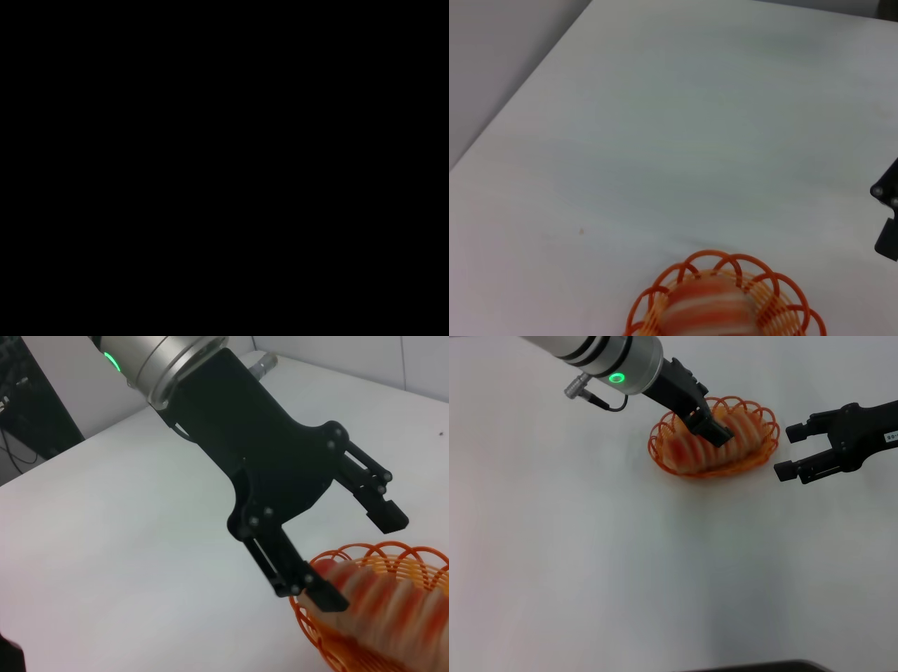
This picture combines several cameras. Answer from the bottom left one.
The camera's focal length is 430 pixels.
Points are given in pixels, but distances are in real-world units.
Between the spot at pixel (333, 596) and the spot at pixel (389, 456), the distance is 0.322 m.
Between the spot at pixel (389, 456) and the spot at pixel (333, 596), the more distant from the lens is the spot at pixel (389, 456).
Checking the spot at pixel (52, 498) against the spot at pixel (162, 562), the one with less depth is the spot at pixel (162, 562).
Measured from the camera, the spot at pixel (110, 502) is 0.643 m away.
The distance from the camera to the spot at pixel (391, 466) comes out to 0.486 m.
